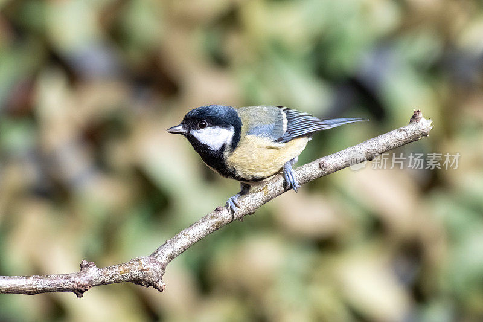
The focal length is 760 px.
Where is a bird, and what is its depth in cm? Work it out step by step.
Pixel: (252, 141)
Endpoints: (168, 132), (367, 119)
Size in the image = √((367 - 168)² + (132 - 119)²) = 199 px
Physical size ≈ 13.0 cm
Depth = focal length × physical size / size in the image = 760 × 13.0 / 199 = 49.6 cm
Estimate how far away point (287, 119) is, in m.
0.542
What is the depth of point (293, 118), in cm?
54.0
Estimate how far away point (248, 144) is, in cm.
50.2
